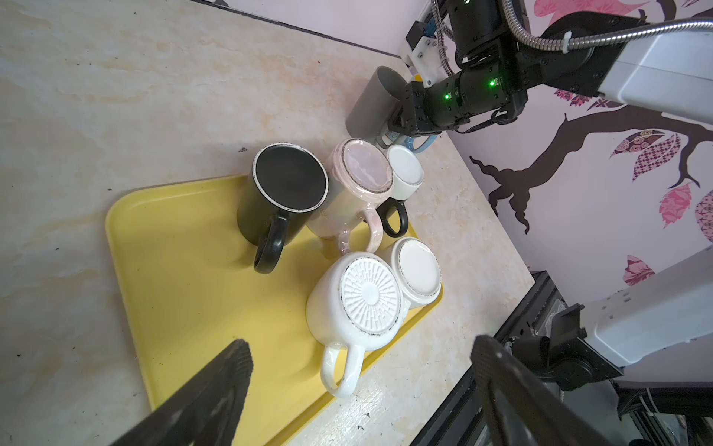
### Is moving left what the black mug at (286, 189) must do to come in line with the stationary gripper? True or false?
False

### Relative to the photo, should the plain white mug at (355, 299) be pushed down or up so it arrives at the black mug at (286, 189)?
Up

